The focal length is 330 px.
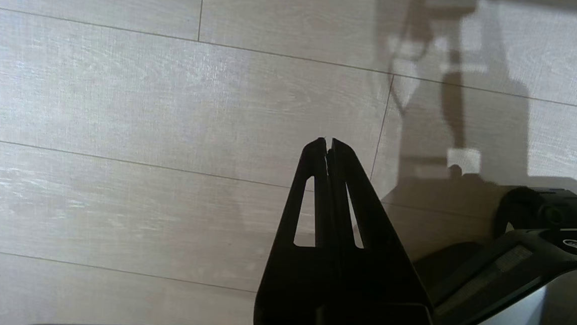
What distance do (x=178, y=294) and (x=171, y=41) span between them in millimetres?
421

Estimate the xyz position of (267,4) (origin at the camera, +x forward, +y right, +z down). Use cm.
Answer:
(45.8, -2.9, -22.3)

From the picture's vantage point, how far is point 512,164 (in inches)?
19.41

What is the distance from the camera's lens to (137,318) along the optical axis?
595mm

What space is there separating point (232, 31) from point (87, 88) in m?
0.239

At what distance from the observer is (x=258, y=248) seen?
0.549m

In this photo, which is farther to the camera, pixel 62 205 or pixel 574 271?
pixel 62 205

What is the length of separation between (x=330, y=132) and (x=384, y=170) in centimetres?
10.5

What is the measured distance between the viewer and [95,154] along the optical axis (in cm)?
52.6

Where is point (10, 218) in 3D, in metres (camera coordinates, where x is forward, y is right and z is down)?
(0.562, -0.471, 0.096)

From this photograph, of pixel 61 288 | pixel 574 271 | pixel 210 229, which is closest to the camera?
pixel 574 271

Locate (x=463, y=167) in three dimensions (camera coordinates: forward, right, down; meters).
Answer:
(0.499, 0.274, 0.008)

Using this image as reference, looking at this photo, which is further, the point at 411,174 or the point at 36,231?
the point at 36,231

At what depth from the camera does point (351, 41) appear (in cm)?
46.4

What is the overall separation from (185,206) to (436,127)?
0.416 m

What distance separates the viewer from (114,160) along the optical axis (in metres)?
0.527

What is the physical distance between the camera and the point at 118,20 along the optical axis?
475mm

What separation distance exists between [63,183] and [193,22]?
13.33 inches

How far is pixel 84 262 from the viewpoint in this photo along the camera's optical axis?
0.574 meters

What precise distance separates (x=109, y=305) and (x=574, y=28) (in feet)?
2.829

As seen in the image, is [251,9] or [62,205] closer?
[251,9]

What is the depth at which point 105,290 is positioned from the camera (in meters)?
0.586

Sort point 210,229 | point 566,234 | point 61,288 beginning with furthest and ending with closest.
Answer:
point 61,288, point 210,229, point 566,234
